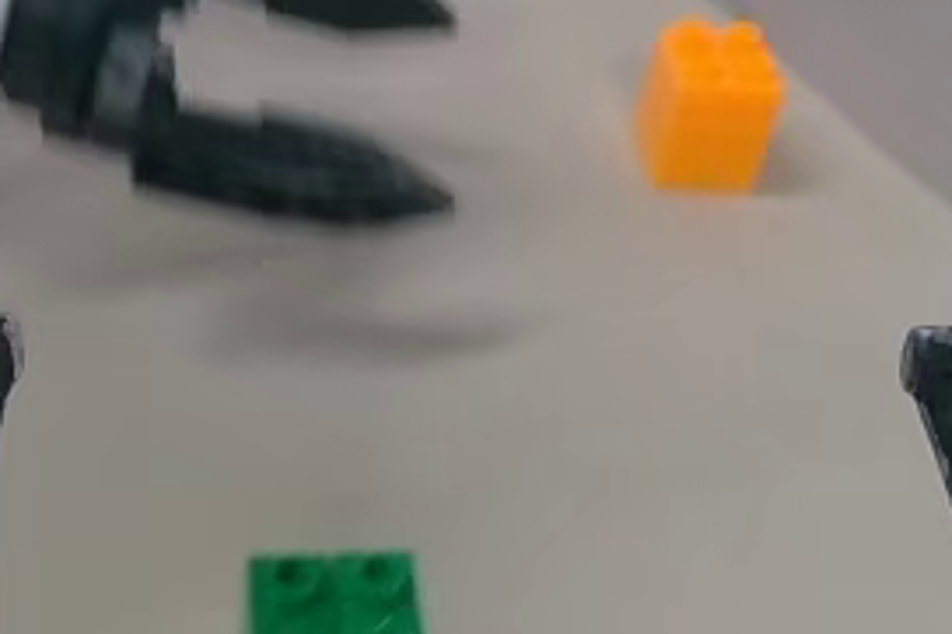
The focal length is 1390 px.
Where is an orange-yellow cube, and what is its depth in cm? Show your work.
Pixel: (712, 96)
Edge pixels: (710, 22), (710, 190)
Size in pixels = 190 − 22 = 168 px
Actual size ≈ 5.0 cm
Depth = focal length × actual size ÷ size in pixels = 1390 × 5.0 ÷ 168 = 41.4 cm
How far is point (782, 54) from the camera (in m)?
0.469
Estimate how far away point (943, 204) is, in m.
0.413
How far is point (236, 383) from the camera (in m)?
0.326
